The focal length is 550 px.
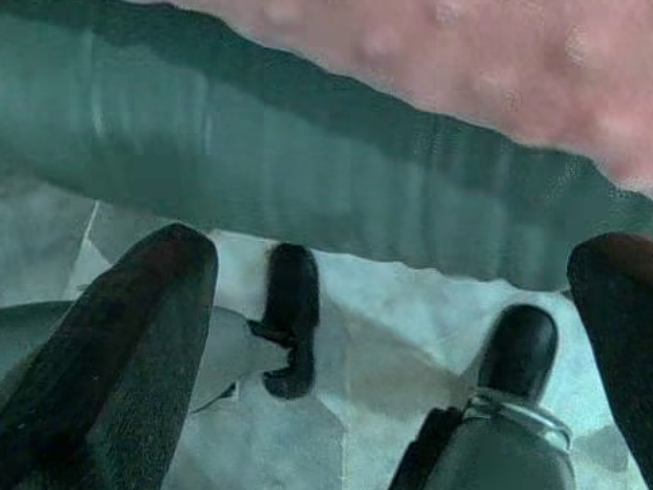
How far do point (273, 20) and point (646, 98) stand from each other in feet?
0.280

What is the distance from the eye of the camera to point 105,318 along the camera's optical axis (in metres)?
0.070

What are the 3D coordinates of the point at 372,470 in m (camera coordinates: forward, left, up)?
(0.672, -0.056, -0.272)

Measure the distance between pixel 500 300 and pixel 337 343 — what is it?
0.671 feet

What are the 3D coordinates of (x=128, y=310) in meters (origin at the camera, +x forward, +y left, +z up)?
(0.072, 0.025, -0.008)

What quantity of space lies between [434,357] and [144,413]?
0.602 m

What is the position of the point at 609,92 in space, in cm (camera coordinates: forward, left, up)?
(10.8, -5.9, 3.1)

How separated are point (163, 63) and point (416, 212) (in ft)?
0.376

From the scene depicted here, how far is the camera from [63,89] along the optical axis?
0.230 meters

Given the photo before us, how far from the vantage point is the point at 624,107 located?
11.0cm

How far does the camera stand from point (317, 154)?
0.208m

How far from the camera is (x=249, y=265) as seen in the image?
0.720 metres

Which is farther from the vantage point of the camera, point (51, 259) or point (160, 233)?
point (51, 259)

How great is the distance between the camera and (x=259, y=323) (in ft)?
2.189

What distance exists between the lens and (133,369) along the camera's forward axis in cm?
6.8

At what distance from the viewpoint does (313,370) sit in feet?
2.261

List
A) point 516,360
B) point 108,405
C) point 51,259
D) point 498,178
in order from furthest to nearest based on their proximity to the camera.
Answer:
point 51,259 → point 516,360 → point 498,178 → point 108,405

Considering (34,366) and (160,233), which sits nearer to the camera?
(34,366)

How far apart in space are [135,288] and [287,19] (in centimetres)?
8.0

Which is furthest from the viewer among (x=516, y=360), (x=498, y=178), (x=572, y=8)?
(x=516, y=360)

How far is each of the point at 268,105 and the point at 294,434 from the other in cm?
58.0

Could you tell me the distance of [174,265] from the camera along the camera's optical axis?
0.283ft

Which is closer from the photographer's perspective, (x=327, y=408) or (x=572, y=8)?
(x=572, y=8)
